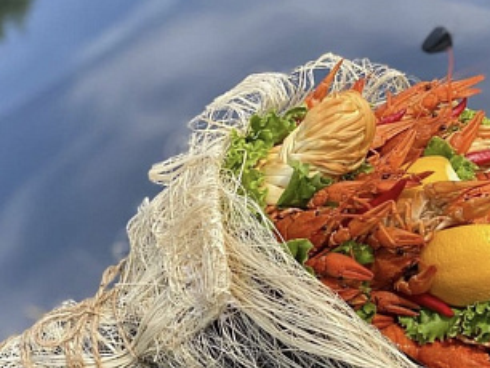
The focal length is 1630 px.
[INFO] point x=69, y=340 distance from viewpoint (mm): 1219
[INFO] the green herb garnish located at x=468, y=320 range from camera (mm): 1144
[INFO] the yellow lemon located at x=473, y=263 camera distance (mm): 1118
[INFO] depth at the yellow rolled garnish located at x=324, y=141 (mm): 1129
